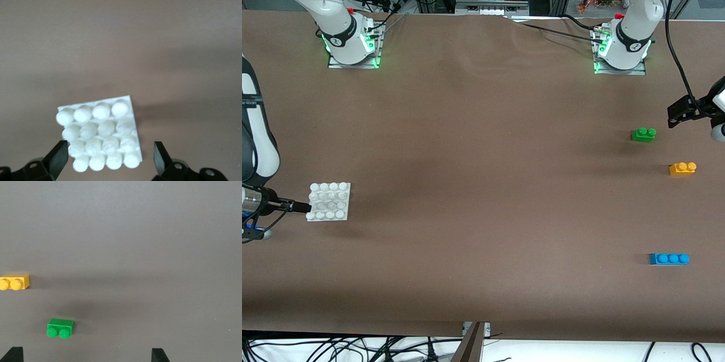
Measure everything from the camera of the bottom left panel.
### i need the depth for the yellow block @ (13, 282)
Roughly 50.0 cm.

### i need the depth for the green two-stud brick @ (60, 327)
Roughly 54.2 cm.

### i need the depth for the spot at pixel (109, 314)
Roughly 58.8 cm.

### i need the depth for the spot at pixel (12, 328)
Roughly 57.2 cm.

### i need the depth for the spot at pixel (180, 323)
Roughly 61.1 cm.

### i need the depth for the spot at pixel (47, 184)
Roughly 50.7 cm.

